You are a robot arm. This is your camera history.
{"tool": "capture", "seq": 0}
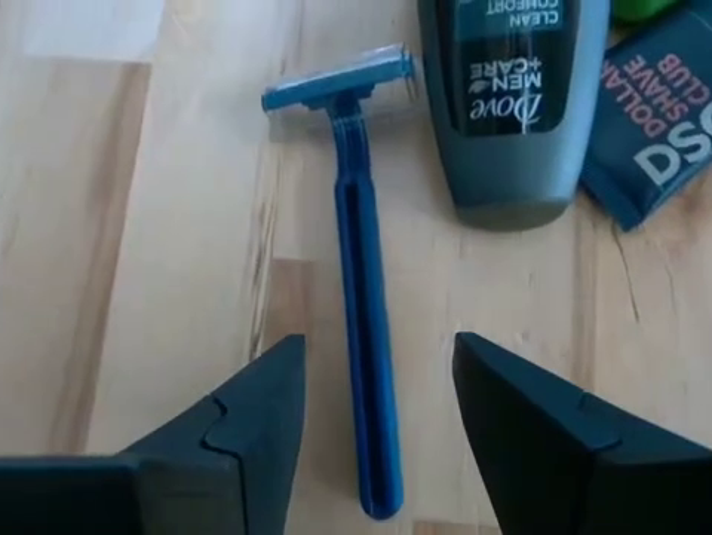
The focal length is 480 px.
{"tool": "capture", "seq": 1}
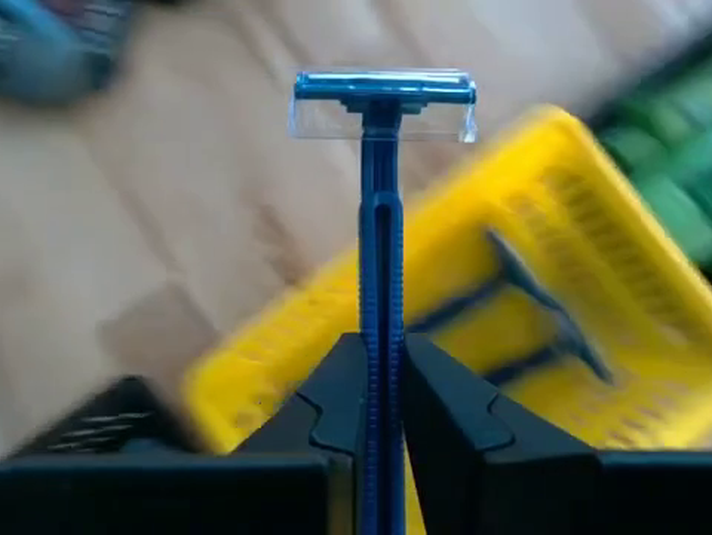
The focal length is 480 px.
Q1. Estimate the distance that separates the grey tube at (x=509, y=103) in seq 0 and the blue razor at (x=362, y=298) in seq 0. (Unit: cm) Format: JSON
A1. {"value_cm": 5.8}

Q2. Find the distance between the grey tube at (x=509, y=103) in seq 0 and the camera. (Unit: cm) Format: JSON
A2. {"value_cm": 11.0}

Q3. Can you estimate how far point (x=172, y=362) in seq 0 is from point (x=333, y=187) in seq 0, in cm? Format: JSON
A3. {"value_cm": 6.4}

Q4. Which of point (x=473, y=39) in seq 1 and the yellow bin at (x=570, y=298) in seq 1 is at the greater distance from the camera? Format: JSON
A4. {"value": "point (x=473, y=39) in seq 1"}

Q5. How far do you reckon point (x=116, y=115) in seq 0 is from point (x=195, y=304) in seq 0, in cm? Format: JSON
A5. {"value_cm": 6.1}

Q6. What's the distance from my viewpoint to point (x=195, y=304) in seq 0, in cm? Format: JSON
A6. {"value_cm": 12.8}

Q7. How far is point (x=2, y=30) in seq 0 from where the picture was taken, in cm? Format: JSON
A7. {"value_cm": 14.3}

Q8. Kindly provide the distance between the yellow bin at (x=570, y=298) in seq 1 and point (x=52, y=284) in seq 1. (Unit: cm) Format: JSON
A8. {"value_cm": 21.0}

